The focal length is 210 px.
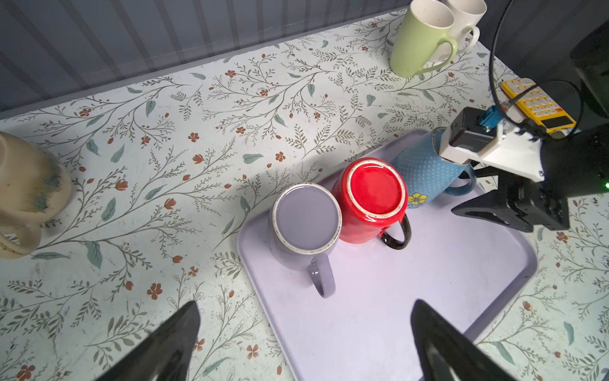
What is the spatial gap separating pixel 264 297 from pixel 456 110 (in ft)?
1.60

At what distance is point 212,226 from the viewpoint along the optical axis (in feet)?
0.97

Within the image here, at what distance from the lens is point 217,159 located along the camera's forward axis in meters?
0.34

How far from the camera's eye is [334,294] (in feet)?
0.91

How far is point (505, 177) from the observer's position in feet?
0.77

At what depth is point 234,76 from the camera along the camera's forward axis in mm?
405

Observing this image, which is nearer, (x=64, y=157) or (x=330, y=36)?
(x=64, y=157)

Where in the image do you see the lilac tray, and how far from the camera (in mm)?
[395,329], 269 mm

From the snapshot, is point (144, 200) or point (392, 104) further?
point (392, 104)

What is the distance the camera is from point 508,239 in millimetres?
334

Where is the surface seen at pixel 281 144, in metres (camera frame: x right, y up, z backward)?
(-0.039, 0.071, -0.359)

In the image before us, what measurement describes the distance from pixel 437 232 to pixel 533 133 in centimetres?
16.2

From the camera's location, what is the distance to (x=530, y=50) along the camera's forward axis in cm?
50.4

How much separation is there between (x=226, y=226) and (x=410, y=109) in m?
0.40

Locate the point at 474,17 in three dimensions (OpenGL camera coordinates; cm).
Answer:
(31.2, 29.7, -39.1)

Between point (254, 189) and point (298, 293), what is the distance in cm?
15.0

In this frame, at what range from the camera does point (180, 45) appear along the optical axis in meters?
0.41

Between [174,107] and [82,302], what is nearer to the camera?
[82,302]
